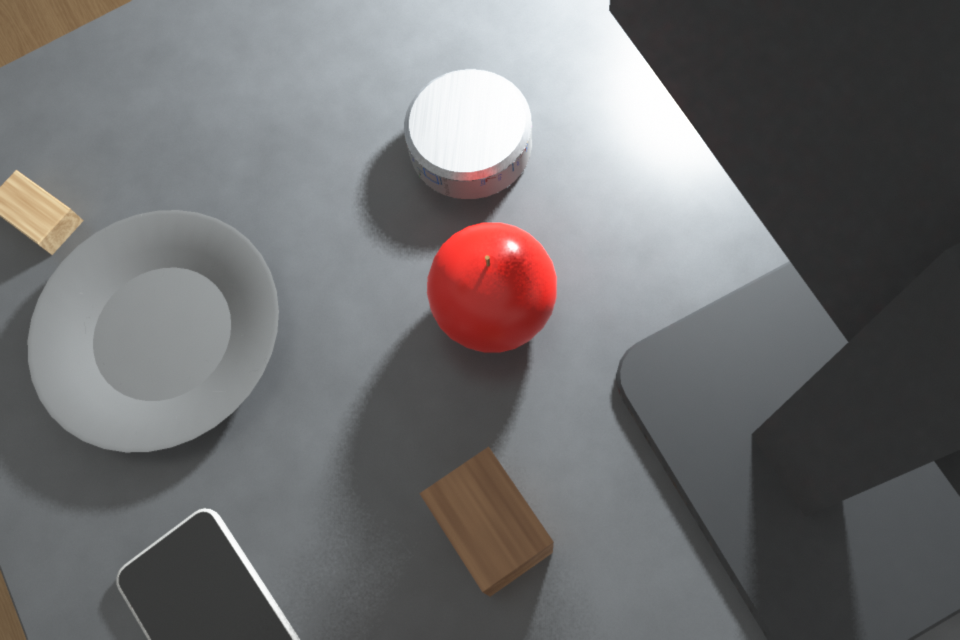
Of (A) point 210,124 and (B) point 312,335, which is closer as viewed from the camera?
(B) point 312,335

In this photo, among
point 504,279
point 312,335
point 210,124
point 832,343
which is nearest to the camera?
point 504,279

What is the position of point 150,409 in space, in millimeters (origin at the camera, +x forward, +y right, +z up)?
(559, -209, -57)

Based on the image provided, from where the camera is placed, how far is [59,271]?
22.99 inches

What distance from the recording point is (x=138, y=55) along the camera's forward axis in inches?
26.00

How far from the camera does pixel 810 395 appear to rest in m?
0.42

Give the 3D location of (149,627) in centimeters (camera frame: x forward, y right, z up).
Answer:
(51.4, -19.3, -17.9)

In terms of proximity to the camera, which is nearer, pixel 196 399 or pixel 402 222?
pixel 196 399

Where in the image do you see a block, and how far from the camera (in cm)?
(488, 522), 46.2 cm

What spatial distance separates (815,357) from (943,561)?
0.13 m

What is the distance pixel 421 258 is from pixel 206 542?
0.22 m

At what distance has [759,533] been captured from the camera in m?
0.51

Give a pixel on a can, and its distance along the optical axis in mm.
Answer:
[468,134], 578 mm

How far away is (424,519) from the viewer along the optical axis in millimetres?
532

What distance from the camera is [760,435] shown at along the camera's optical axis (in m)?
0.51

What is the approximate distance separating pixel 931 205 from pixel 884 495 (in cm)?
25.5

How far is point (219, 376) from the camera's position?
56.3cm

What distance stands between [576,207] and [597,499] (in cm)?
19.5

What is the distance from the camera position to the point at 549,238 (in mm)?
587
